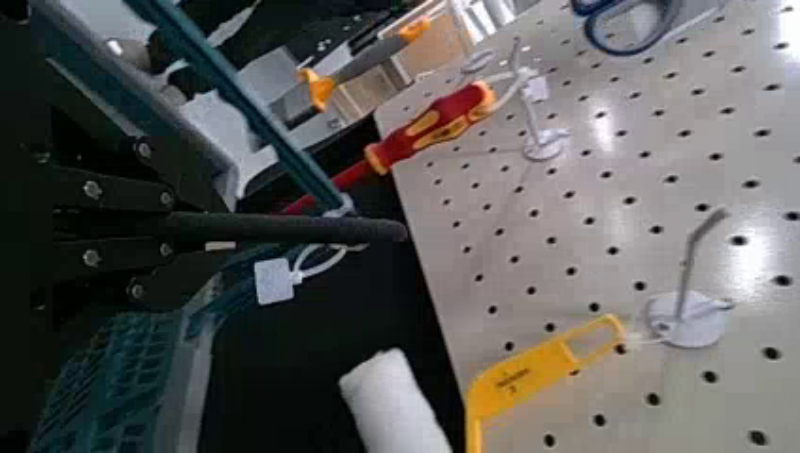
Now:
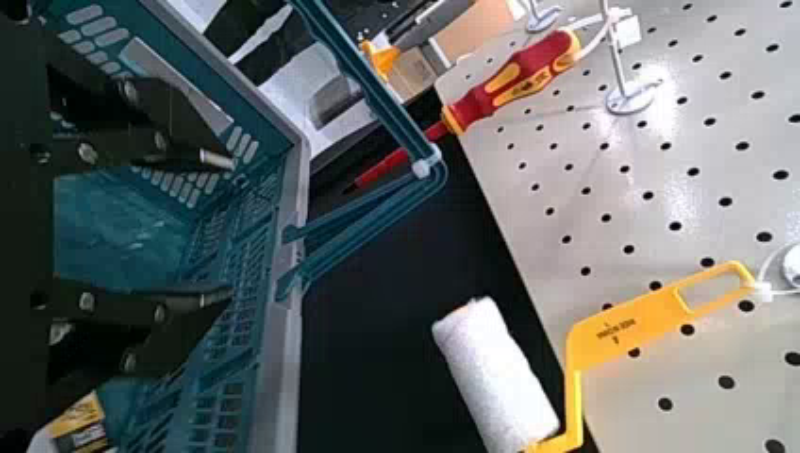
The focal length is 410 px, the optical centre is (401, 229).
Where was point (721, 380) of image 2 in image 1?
[596, 418]
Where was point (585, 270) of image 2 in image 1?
[492, 309]
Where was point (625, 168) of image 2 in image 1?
[534, 213]
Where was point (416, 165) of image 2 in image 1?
[325, 214]
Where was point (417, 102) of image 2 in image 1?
[353, 132]
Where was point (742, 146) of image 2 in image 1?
[629, 200]
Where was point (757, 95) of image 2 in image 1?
[644, 154]
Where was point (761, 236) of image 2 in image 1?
[638, 285]
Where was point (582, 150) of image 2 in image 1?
[499, 191]
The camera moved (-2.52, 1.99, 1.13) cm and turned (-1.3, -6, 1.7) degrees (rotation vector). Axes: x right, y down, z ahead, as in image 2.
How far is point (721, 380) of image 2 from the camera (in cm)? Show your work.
Same point in image 1: (596, 418)
Lens distortion: small
With the camera's turn undone = (596, 418) rotated by (1.3, 6, -1.7) degrees = (655, 411)
Parallax in x = 655 - 721 = -66 px
Pixels from centre = 655 - 401 = 254 px
Depth = (focal length * move right - pixels from centre * move ahead) / parallax = (410 * (-2.52) - 254 * 1.13) / (-66) = (-1033.2 - 287.02) / (-66) = -1320.22 / (-66) = 20.0 cm
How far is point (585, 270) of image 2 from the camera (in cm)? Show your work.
Same point in image 1: (492, 309)
Lens distortion: small
With the camera's turn undone = (492, 309) rotated by (1.3, 6, -1.7) degrees = (540, 298)
Parallax in x = 540 - 585 = -45 px
Pixels from centre = 540 - 401 = 139 px
Depth = (focal length * move right - pixels from centre * move ahead) / parallax = (410 * (-2.52) - 139 * 1.13) / (-45) = (-1033.2 - 157.07) / (-45) = -1190.27 / (-45) = 26.5 cm
